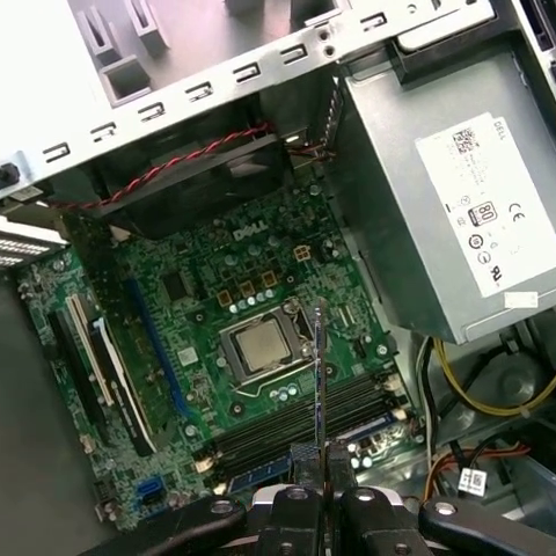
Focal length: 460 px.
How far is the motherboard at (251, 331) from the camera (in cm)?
35.1
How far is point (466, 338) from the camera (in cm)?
20.8
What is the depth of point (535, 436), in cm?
32.1
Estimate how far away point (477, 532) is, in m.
0.095
